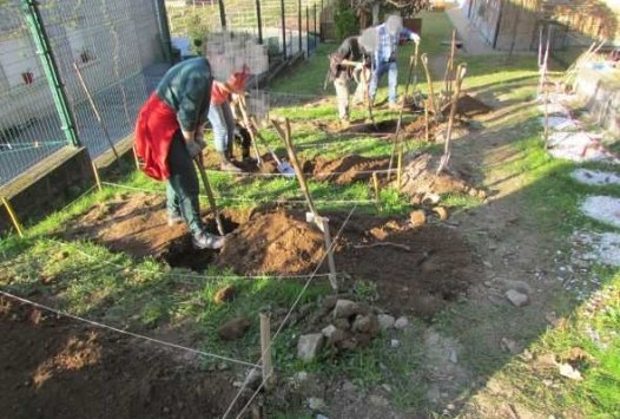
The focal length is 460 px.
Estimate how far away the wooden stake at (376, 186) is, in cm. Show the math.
Opposite edges: (374, 171), (378, 206)
Actual span ~ 36.4 cm
Span in the image = sqrt((378 - 374)**2 + (206 - 171)**2) = 35 px
Distance from the camera = focal length * actual span / span in the image = 460 * 36.4 / 35 = 478.4 cm
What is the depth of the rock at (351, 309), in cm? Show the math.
Opposite edges: (333, 310), (369, 309)
Actual span ~ 23.8 cm
Span in the image = sqrt((369 - 333)**2 + (310 - 309)**2) = 36 px
Distance from the camera = focal length * actual span / span in the image = 460 * 23.8 / 36 = 304.1 cm
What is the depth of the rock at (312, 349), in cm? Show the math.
Opposite edges: (310, 333), (310, 362)
Actual span ~ 18.0 cm
Span in the image = 362 - 333 = 29 px
Distance from the camera = focal length * actual span / span in the image = 460 * 18.0 / 29 = 285.5 cm
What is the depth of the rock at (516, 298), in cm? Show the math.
Opposite edges: (505, 293), (527, 302)
Actual span ~ 18.6 cm
Span in the image = sqrt((527 - 505)**2 + (302 - 293)**2) = 24 px
Distance from the camera = focal length * actual span / span in the image = 460 * 18.6 / 24 = 356.5 cm
